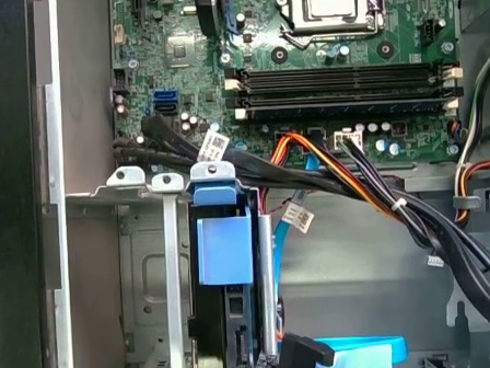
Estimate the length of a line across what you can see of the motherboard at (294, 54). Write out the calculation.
Physical size ≈ 24.4 cm
Edge pixels: (113, 54), (456, 54)
Apparent size = 456 - 113 = 343 px
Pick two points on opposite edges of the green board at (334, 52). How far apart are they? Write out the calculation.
Physical size ≈ 24.3 cm
Edge pixels: (113, 52), (455, 52)
Apparent size = 455 - 113 = 342 px
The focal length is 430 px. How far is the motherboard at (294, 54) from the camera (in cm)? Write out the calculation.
Depth = focal length × physical size / apparent size = 430 × 24.4 / 343 = 30.6 cm
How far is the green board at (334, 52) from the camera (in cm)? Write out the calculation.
Depth = focal length × physical size / apparent size = 430 × 24.3 / 342 = 30.6 cm
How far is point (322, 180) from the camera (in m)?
0.253
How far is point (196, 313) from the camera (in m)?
0.175
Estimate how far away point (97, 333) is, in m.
0.255
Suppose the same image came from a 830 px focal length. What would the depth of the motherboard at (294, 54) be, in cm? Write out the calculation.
Depth = focal length × physical size / apparent size = 830 × 24.4 / 343 = 59.0 cm
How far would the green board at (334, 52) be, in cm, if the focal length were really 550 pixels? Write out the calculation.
Depth = focal length × physical size / apparent size = 550 × 24.3 / 342 = 39.1 cm
